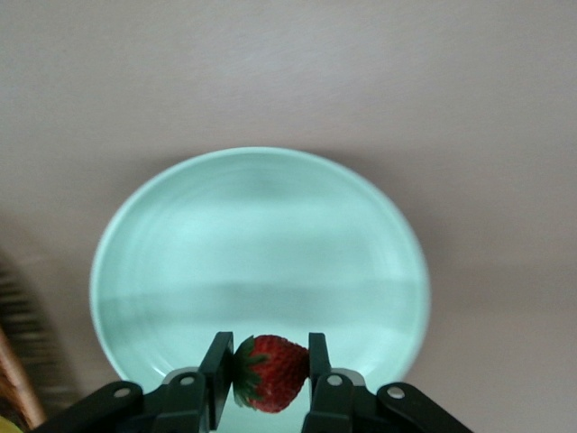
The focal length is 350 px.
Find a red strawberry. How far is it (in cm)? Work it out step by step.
Pixel: (275, 374)
Endpoints: (271, 335), (271, 412)
Apparent size = 412 - 335 = 77 px
Actual size: about 3.0 cm
Distance from the camera = focal length * actual size / apparent size = 350 * 3.0 / 77 = 13.6 cm
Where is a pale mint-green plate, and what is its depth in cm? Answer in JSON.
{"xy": [261, 235], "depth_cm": 21.6}
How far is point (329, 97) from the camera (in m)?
0.20
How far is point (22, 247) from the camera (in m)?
0.22
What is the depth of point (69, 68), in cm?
19.0
